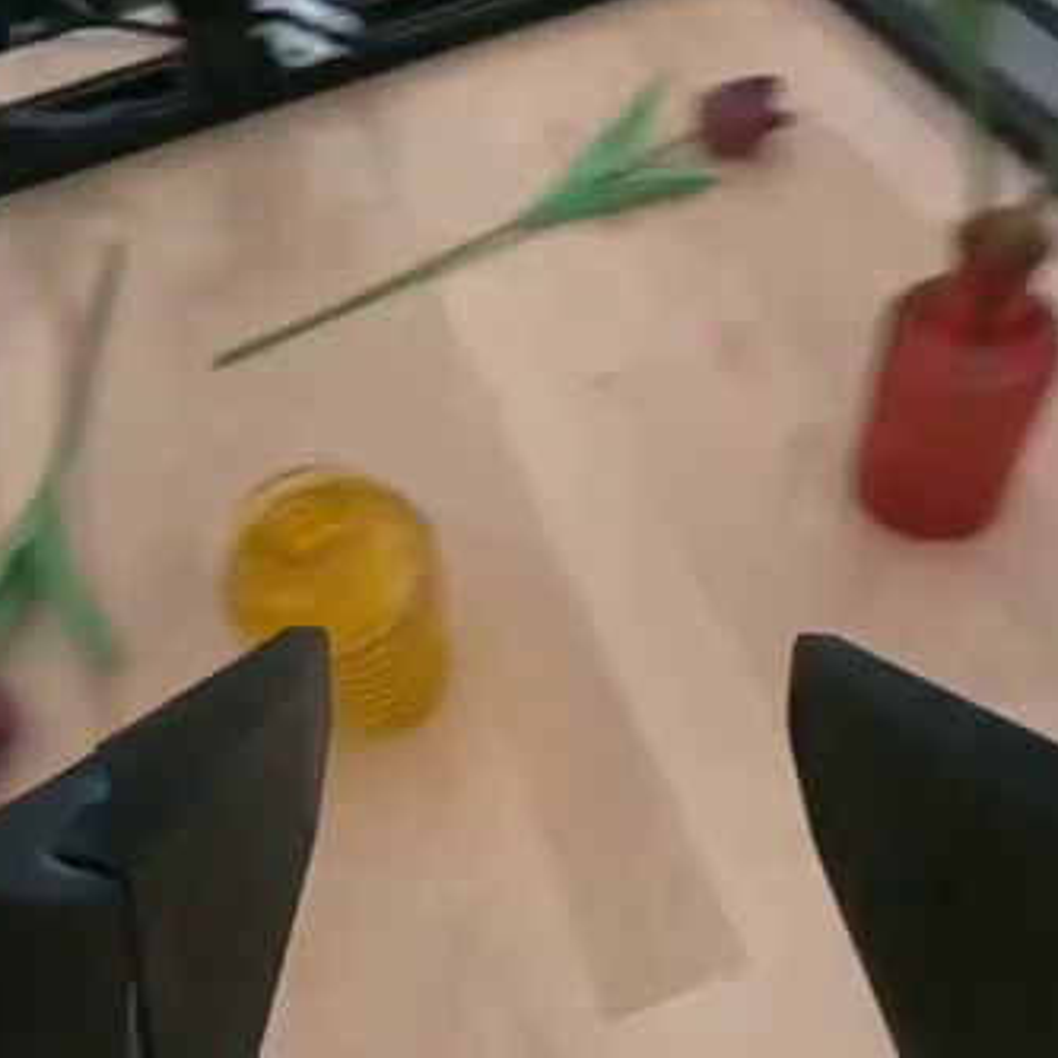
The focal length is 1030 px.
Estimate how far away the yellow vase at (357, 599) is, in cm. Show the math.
Actual span ≈ 6.7 cm
Opposite edges: (230, 614), (438, 591)
Apparent span = √((438 - 230)² + (614 - 591)²) = 209 px
Depth = focal length × actual span / apparent span = 1030 × 6.7 / 209 = 33.0 cm
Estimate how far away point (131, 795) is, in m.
0.067
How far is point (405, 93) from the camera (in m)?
0.639
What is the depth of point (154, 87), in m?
0.666
